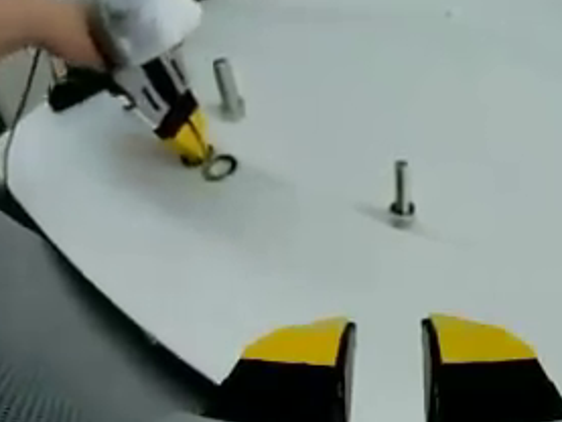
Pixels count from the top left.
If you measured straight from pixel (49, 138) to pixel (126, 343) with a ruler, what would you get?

355 mm

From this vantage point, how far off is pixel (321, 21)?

619 mm

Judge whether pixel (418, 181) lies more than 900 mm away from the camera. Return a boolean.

false

